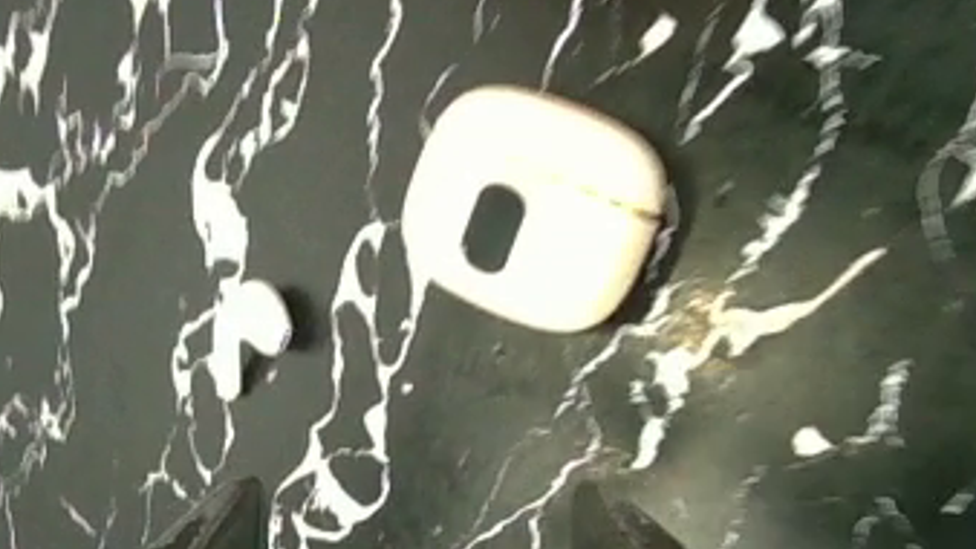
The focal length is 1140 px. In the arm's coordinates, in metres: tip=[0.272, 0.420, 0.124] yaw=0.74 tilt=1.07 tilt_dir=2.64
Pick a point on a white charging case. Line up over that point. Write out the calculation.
White charging case: at (532, 218)
Spot straight below the gripper: (666, 495)
Gap right in the image ≈ -0.016 m
Gap up in the image ≈ 0.055 m
Image right, in the arm's axes = (cos(yaw), sin(yaw)) = (cos(0.74), sin(0.74)) = (0.738, 0.674)
Image up, in the arm's axes = (-sin(yaw), cos(yaw)) = (-0.674, 0.738)
Move = gap right × image right + gap up × image up = -0.016 × (0.738, 0.674) + 0.055 × (-0.674, 0.738) = (-0.049, 0.030) m
Goal = tip + move = (0.272, 0.420) + (-0.049, 0.030) = (0.223, 0.450) m
Distance to move = √((-0.049)² + 0.030²) = 0.057 m
Lined up to begin with (within 0.02 m)? 0.057 ≥ 0.02, so no
